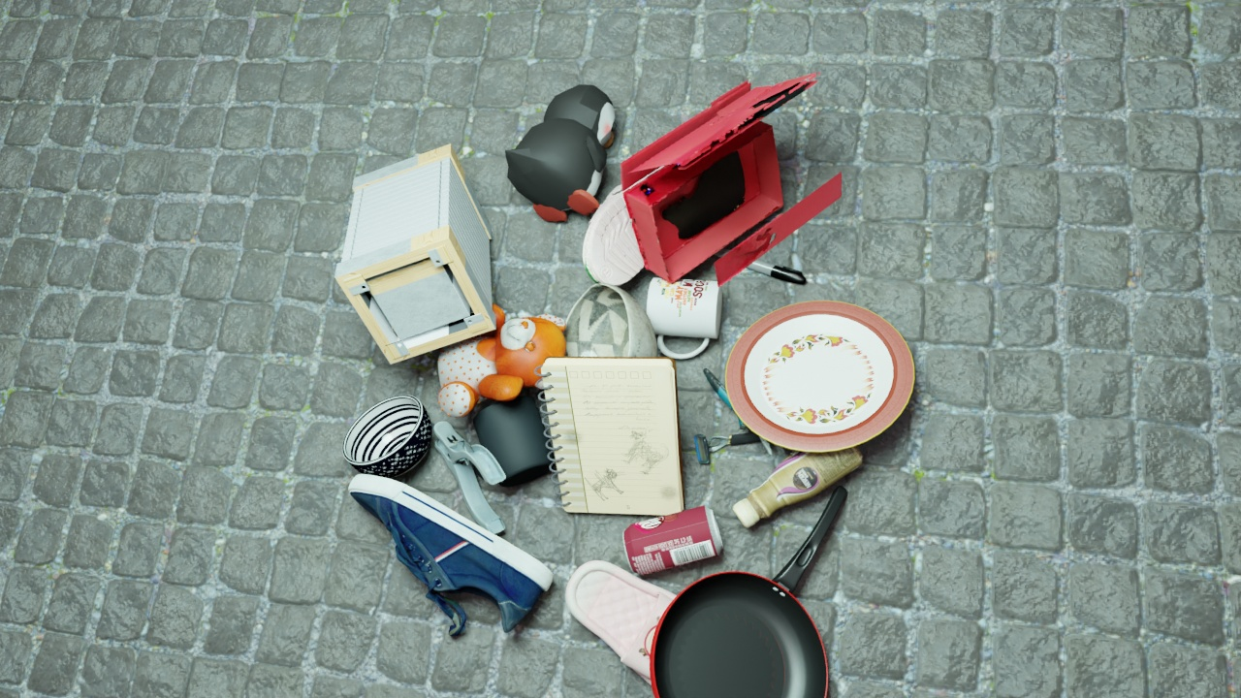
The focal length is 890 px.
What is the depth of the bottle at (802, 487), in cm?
108.8
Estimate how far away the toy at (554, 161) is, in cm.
123.8
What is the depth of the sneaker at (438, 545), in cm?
112.2
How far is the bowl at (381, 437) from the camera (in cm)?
118.6
